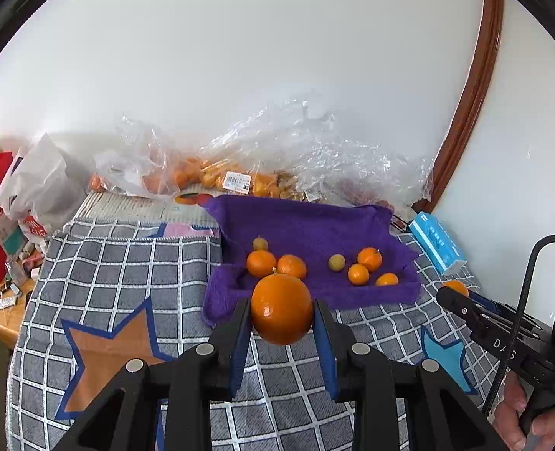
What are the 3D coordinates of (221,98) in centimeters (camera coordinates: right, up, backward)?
(-12.1, 27.8, -45.2)

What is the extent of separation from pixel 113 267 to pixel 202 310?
150 mm

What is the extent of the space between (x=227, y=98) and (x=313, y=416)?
0.563 metres

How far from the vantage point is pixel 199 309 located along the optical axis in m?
0.249

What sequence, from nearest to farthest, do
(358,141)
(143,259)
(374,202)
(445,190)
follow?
1. (143,259)
2. (374,202)
3. (358,141)
4. (445,190)

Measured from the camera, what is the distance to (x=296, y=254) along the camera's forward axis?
1.227 feet

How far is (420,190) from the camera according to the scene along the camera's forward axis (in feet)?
1.900

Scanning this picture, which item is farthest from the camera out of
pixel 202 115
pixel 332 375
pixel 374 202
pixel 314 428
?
pixel 374 202

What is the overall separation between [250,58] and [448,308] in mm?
538

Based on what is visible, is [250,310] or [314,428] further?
[314,428]

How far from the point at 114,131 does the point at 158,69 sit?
17.5 centimetres

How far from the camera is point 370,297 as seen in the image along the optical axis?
1.023ft

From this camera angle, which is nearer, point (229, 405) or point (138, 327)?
point (229, 405)

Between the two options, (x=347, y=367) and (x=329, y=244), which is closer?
(x=347, y=367)

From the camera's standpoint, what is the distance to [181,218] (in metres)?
0.380

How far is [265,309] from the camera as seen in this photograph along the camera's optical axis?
0.325 feet

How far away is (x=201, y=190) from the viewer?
1.534 feet

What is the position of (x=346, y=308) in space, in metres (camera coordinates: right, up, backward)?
(0.097, -0.116, -0.308)

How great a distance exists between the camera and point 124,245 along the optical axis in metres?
0.300

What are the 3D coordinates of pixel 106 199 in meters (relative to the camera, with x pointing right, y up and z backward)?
(-0.331, 0.058, -0.368)

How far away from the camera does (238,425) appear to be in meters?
0.159

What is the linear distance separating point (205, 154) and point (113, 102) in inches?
10.61

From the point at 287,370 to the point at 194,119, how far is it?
0.502 m
